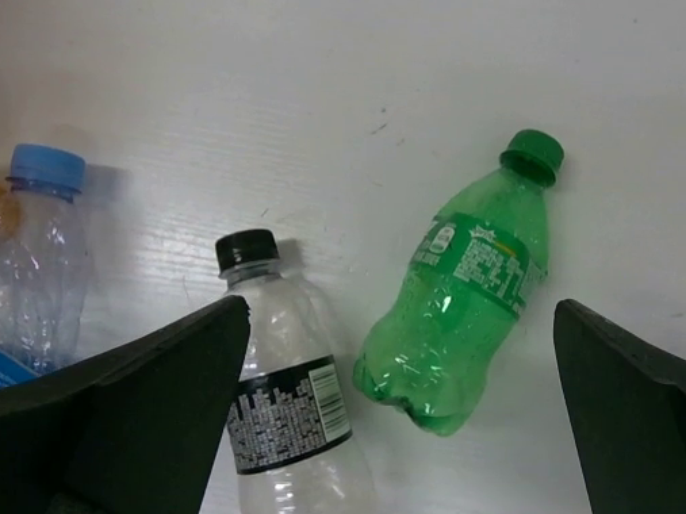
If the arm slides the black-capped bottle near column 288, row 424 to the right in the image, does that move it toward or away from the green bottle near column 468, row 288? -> toward
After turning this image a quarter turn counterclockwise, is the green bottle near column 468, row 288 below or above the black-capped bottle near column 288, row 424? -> above
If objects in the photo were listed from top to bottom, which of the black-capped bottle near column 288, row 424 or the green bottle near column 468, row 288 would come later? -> the black-capped bottle
